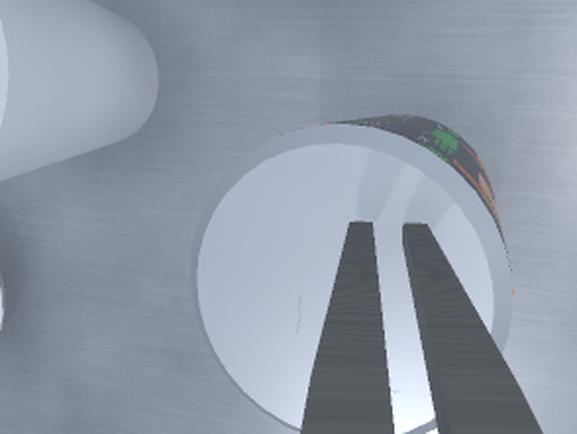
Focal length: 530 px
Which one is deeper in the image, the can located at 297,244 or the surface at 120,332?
surface at 120,332
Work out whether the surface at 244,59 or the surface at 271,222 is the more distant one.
surface at 244,59
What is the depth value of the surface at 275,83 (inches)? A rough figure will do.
9
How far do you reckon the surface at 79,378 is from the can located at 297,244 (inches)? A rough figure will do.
9
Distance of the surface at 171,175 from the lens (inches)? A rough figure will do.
10
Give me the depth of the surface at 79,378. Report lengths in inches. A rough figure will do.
12
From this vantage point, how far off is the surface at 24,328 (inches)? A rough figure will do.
12
